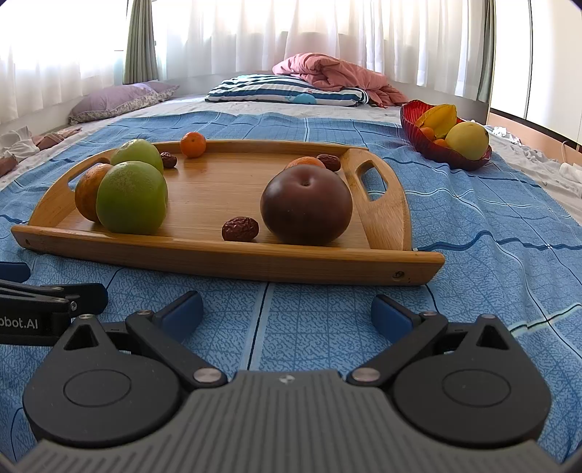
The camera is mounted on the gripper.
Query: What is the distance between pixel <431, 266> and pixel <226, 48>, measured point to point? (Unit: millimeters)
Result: Around 1768mm.
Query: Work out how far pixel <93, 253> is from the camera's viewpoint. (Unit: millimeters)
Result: Around 164mm.
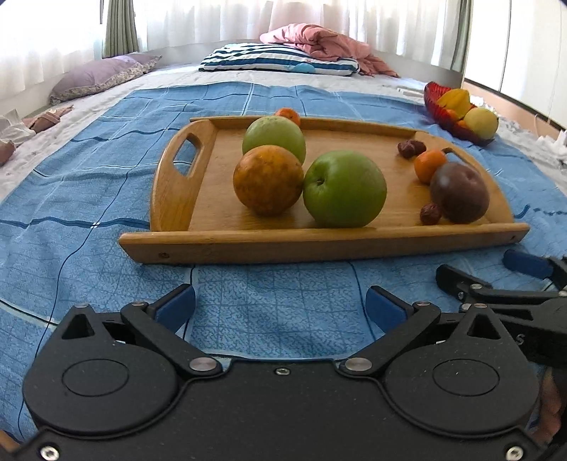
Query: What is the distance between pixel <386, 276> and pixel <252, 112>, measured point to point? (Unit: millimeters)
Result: Around 369mm.
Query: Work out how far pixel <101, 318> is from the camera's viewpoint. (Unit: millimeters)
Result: Around 76mm.
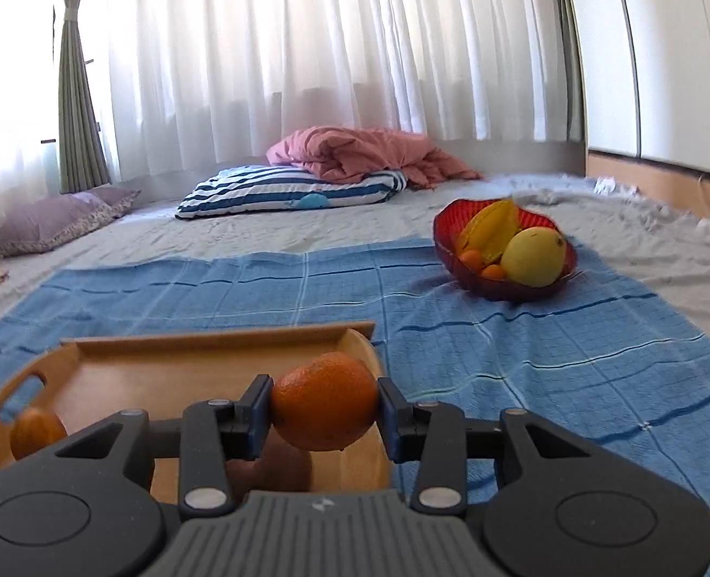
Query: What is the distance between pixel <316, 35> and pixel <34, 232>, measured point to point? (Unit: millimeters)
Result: Around 1344mm.
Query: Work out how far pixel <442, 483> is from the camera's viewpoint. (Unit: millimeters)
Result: Around 62mm.
